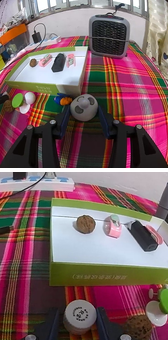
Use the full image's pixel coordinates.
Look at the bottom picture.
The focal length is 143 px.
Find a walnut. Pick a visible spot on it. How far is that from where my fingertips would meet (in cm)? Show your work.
Where the fingertips would meet: at (77, 311), depth ≈ 13.1 cm
Walnut: at (85, 226), depth ≈ 19.8 cm
Forward = object depth - fingertip depth = 19.8 - 13.1 = 6.7 cm
Right of the fingertips ≈ 1.2 cm
Down from the fingertips ≈ -10.5 cm
Straight-line distance = √(forward² + right² + down²) = √(6.7² + 1.2² + (-10.5)²) = 12.5 cm
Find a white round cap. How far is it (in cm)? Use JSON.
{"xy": [80, 316], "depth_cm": 11.1}
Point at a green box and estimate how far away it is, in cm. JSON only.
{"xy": [114, 276], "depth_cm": 14.3}
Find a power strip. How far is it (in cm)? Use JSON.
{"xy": [34, 179], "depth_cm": 30.5}
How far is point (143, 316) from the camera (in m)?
0.113
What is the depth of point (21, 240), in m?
0.181
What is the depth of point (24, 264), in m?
0.156
